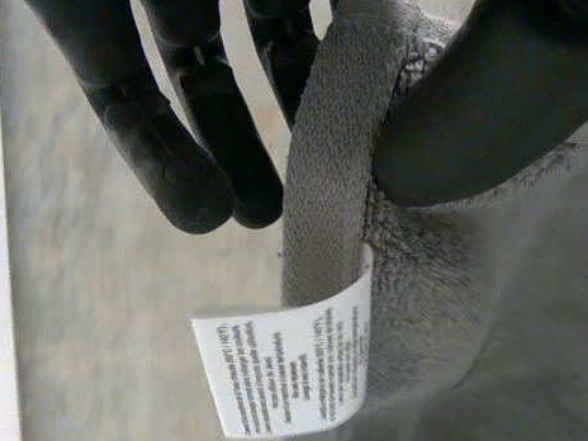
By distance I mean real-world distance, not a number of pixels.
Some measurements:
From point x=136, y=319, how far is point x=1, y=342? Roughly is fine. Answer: 14 cm
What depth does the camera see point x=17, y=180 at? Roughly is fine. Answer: 64 cm
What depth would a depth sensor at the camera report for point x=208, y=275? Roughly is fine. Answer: 63 cm
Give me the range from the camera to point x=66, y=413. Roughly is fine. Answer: 62 cm
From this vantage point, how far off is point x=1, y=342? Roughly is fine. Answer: 59 cm
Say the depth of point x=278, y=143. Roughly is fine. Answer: 63 cm
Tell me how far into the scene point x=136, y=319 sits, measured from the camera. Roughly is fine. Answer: 63 cm
